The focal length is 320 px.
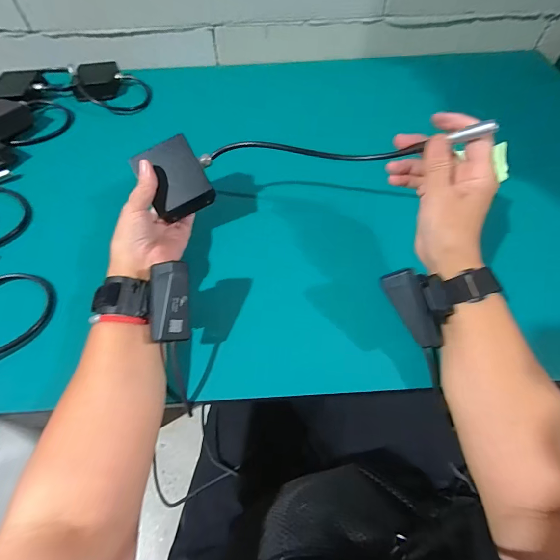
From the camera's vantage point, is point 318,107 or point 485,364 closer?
point 485,364

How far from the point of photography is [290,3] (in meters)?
0.534

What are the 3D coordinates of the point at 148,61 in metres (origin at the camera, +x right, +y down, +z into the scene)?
(-0.247, -0.411, 0.600)

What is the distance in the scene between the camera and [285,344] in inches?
13.17

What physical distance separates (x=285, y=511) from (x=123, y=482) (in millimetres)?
151

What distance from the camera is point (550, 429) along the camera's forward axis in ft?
0.767

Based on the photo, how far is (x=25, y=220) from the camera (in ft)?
1.334

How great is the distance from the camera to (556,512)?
0.715ft

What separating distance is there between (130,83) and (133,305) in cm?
46.8

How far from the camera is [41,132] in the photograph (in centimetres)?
49.7

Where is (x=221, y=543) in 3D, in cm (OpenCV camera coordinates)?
(-6.3, 28.2, 35.0)

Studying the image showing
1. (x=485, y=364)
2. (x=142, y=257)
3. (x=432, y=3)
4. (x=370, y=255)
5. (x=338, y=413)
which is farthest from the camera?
(x=432, y=3)

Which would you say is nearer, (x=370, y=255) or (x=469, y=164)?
(x=469, y=164)

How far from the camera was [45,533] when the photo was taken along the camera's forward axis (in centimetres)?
20.6

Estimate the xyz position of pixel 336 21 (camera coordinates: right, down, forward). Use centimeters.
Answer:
(9.9, -45.1, 55.7)

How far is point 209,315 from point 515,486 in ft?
0.944

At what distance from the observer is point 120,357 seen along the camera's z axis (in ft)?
0.881

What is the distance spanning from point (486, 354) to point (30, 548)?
0.345 meters

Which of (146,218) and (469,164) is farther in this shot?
(146,218)

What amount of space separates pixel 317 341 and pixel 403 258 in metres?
0.128

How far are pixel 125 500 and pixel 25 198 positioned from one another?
1.320 feet

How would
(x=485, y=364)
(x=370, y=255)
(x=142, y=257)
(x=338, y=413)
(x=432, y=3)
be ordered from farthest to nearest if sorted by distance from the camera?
1. (x=432, y=3)
2. (x=338, y=413)
3. (x=370, y=255)
4. (x=142, y=257)
5. (x=485, y=364)

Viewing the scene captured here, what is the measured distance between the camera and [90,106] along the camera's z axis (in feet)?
1.745
